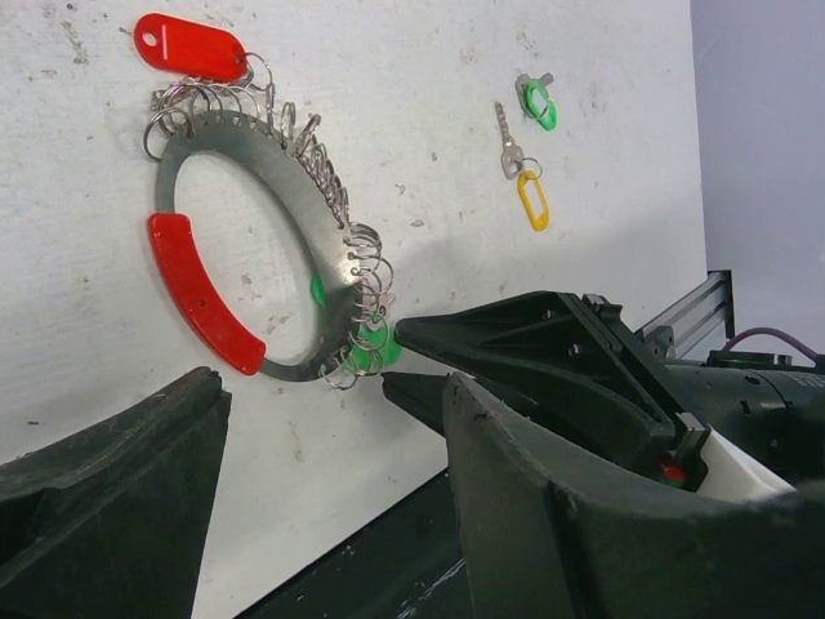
Q: How far past the fingertips, in the pointing direction, is the red segment? Report lengths in mm. Digits only.
A: 76
Q: In this image, how far are the gripper's fingertips from the red tag? Report lengths in mm. Digits only.
A: 168
Q: how far sideways is the red segment from the tool tip
Report lengths in mm. Digits only. Positive means right.
A: -60
